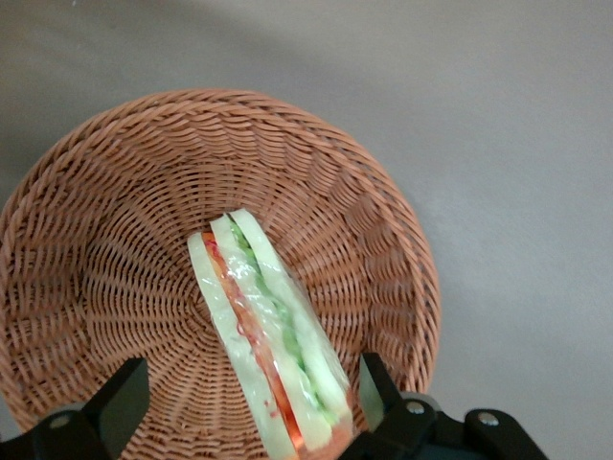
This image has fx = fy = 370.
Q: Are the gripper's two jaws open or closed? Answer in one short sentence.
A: The gripper's two jaws are open, with a gap between them.
Q: Quick one: the sandwich seen at (x=273, y=350) or pixel (x=463, y=62), which is farther out from the camera?
A: Pixel (x=463, y=62).
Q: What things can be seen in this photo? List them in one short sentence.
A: A brown wicker basket, a sandwich with red and green filling, a plain grey surface and two black gripper jaws are in view.
Q: How much distance separates the camera from pixel (x=339, y=400)? (in cm)
A: 17.7 cm.
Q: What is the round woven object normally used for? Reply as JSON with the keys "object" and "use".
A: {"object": "basket", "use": "holding or carrying items such as food"}
